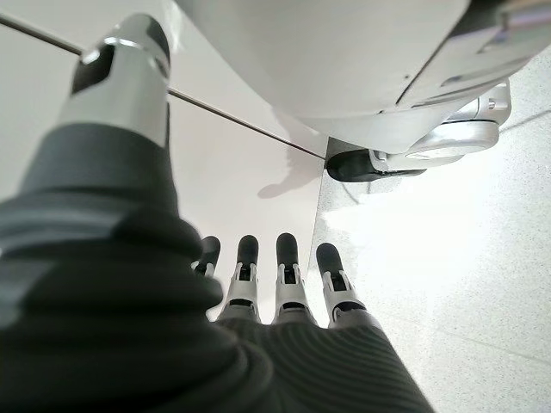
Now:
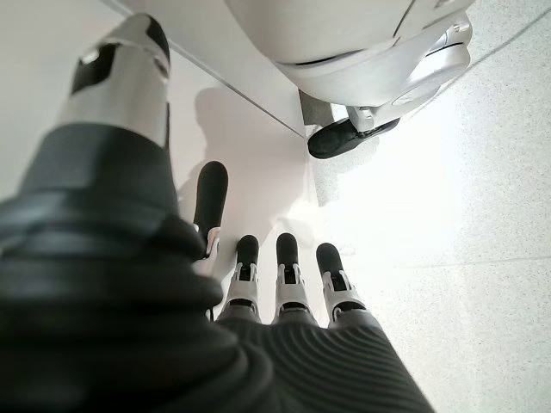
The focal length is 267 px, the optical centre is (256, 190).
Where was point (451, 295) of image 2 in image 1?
[413, 353]
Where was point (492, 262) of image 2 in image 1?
[464, 339]
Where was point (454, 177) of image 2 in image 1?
[459, 244]
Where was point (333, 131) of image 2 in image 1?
[355, 159]
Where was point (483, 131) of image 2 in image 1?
[508, 210]
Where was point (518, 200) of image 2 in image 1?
[516, 290]
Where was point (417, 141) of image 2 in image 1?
[436, 196]
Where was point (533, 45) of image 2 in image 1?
out of view
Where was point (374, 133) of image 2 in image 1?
[394, 174]
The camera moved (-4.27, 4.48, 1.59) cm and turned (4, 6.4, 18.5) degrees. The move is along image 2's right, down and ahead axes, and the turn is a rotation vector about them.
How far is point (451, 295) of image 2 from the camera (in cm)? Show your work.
In image 1: (413, 353)
Lens distortion: too large to triangulate
Depth by eye ≈ 52.5 cm
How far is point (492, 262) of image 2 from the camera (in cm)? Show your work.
In image 1: (464, 339)
Lens distortion: too large to triangulate
Depth by eye ≈ 49.7 cm
